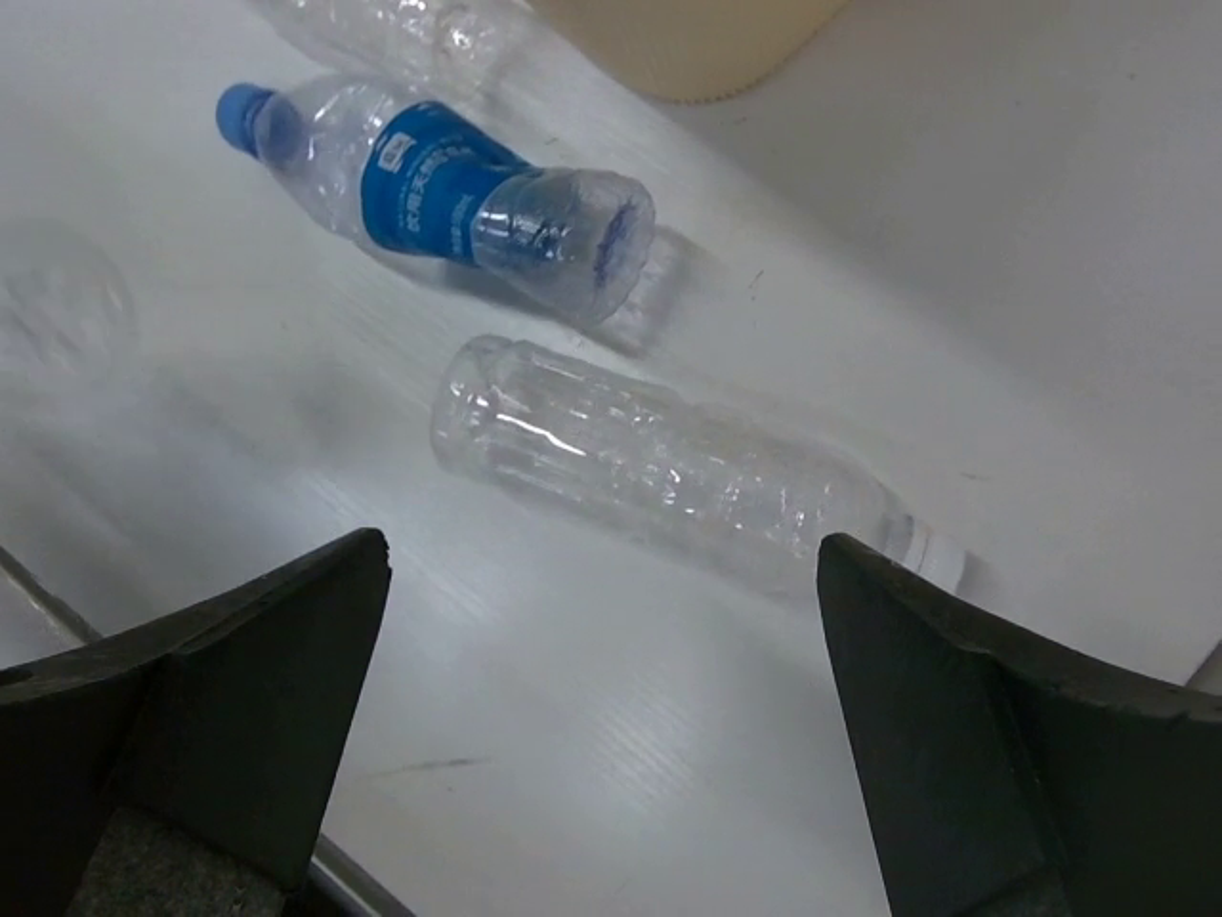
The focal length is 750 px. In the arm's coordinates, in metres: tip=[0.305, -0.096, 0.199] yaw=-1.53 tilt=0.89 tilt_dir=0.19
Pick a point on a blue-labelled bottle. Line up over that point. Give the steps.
Blue-labelled bottle: at (449, 191)
Where the gripper would land: (694, 500)
Offset right in the image ~ -0.084 m
Offset up in the image ~ 0.117 m
Image right, in the arm's axes = (cos(yaw), sin(yaw)) = (cos(-1.53), sin(-1.53)) = (0.041, -0.999)
Image up, in the arm's axes = (-sin(yaw), cos(yaw)) = (0.999, 0.041)
Move = offset right * image right + offset up * image up = -0.084 * (0.041, -0.999) + 0.117 * (0.999, 0.041) = (0.113, 0.089) m
New position = tip + move = (0.305, -0.096) + (0.113, 0.089) = (0.418, -0.007) m
Distance to move = sqrt(0.113**2 + 0.089**2) = 0.144 m
Lined up already (within 0.02 m)? 0.144 >= 0.02, so no
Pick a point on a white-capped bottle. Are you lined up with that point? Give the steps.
White-capped bottle: at (650, 459)
Where the gripper would land: (694, 500)
Offset right in the image ~ -0.020 m
Offset up in the image ~ 0.018 m
Image right, in the arm's axes = (cos(yaw), sin(yaw)) = (cos(-1.53), sin(-1.53)) = (0.041, -0.999)
Image up, in the arm's axes = (-sin(yaw), cos(yaw)) = (0.999, 0.041)
Move = offset right * image right + offset up * image up = -0.020 * (0.041, -0.999) + 0.018 * (0.999, 0.041) = (0.017, 0.021) m
New position = tip + move = (0.305, -0.096) + (0.017, 0.021) = (0.322, -0.075) m
Distance to move = sqrt(0.017**2 + 0.021**2) = 0.027 m
Lined up (within 0.02 m)? 0.027 >= 0.02, so no
